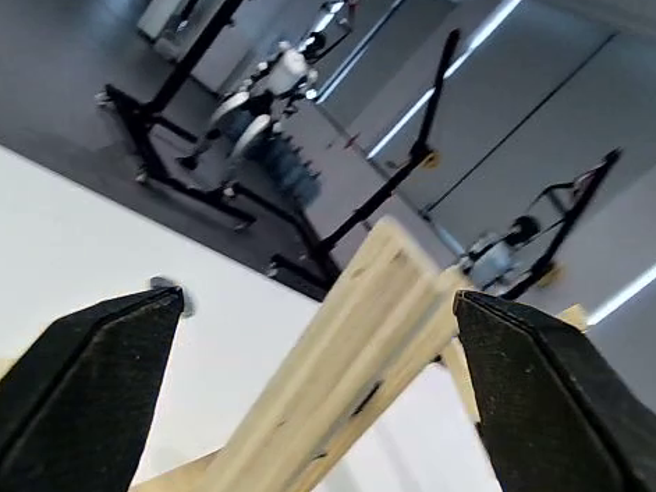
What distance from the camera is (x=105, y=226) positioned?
457 millimetres

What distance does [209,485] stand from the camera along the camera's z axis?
0.208 meters

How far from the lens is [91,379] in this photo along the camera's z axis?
66mm

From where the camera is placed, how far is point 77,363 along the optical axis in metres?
0.062

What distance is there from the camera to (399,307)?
162mm

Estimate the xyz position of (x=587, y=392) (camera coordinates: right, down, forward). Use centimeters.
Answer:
(3.5, 2.0, 5.7)

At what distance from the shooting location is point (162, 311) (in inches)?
3.53

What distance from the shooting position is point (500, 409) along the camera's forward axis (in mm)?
73

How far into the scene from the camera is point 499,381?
75mm

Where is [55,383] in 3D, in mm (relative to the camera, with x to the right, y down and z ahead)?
(-37, 19, 57)

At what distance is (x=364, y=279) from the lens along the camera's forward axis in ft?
0.561

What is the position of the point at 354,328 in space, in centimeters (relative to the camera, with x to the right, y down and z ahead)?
(1.1, 3.4, 17.2)
